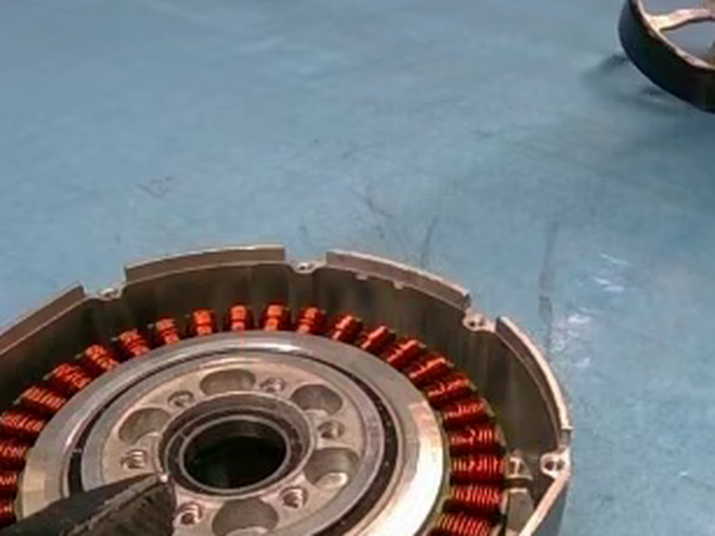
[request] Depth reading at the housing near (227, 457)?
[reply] Approx. 131 millimeters
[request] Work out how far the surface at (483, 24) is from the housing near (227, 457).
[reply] Approx. 287 millimeters
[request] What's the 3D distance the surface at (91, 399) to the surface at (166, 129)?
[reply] Approx. 166 millimeters
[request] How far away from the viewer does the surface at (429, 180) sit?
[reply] Approx. 261 millimeters
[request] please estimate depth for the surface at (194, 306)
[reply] Approx. 159 millimeters
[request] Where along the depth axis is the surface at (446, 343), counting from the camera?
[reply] Approx. 149 millimeters
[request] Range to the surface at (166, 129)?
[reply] Approx. 287 millimeters
